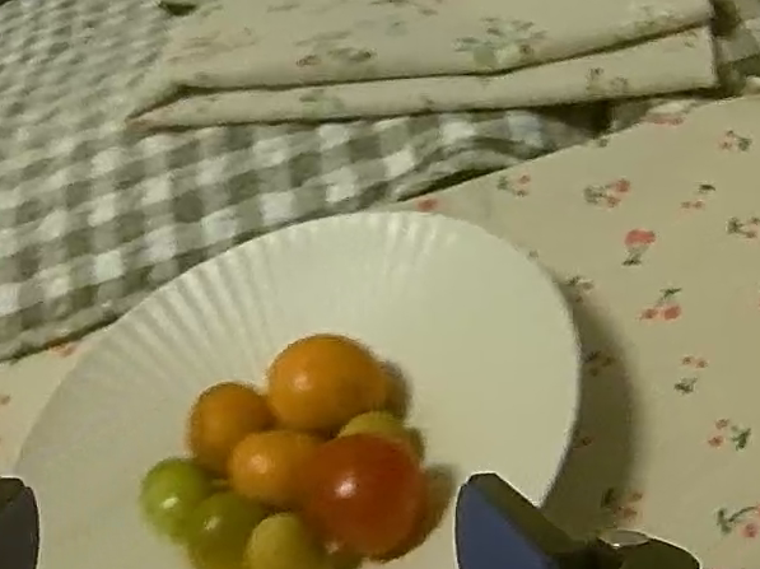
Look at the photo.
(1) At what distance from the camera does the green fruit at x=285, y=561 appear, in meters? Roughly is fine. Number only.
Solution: 0.27
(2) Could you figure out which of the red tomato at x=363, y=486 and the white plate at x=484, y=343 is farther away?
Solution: white plate
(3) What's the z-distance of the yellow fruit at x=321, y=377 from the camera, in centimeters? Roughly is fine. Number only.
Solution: 32
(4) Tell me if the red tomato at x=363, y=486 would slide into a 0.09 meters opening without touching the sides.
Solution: yes
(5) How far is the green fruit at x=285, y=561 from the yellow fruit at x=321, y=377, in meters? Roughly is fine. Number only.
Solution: 0.07
